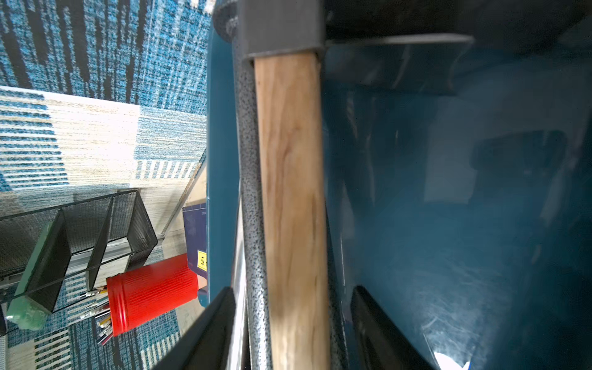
1. Now determine: the spot at pixel (x=302, y=219) or the spot at pixel (x=92, y=203), which is farther from the camera?
That would be the spot at pixel (x=92, y=203).
2. Which sits further from the lens, the spot at pixel (x=397, y=241) or the spot at pixel (x=314, y=164)?
I'd go with the spot at pixel (x=397, y=241).
3. Do you think the spot at pixel (x=407, y=229) or the spot at pixel (x=323, y=53) is closer to the camera?
It's the spot at pixel (x=323, y=53).
4. Checking: how far is the spot at pixel (x=315, y=166) from my camera right now? Report lengths in mm.
That's 75 mm.
